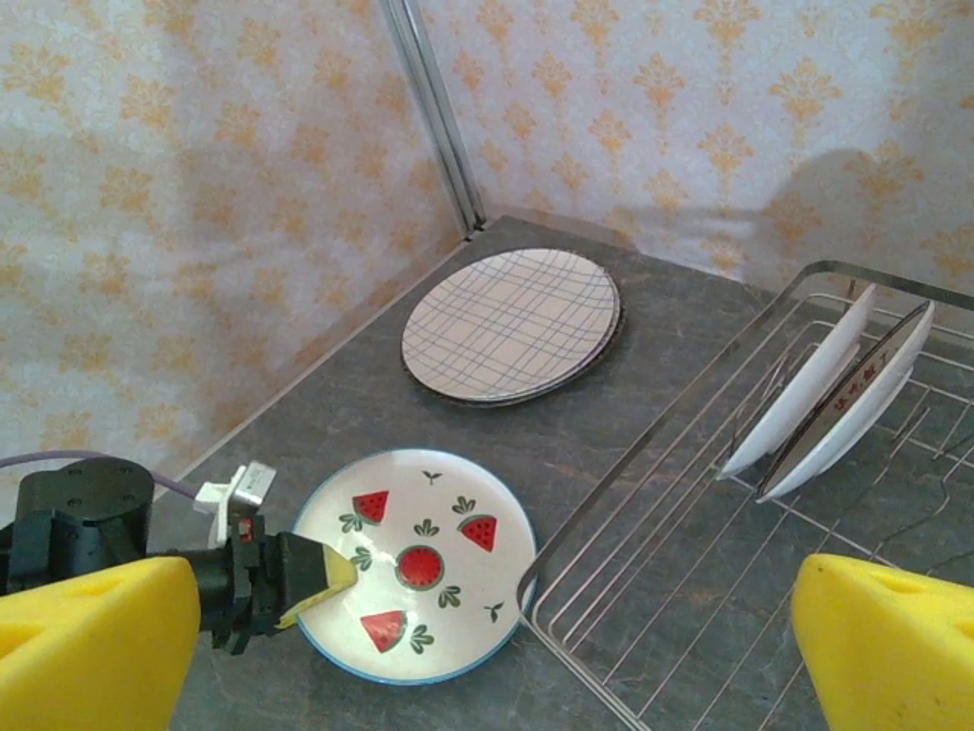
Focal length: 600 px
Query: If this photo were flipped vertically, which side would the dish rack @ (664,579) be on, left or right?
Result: Right
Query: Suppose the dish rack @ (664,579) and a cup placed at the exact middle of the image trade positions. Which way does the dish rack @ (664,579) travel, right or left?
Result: Left
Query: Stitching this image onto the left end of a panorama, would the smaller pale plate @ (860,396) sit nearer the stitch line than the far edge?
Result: Yes
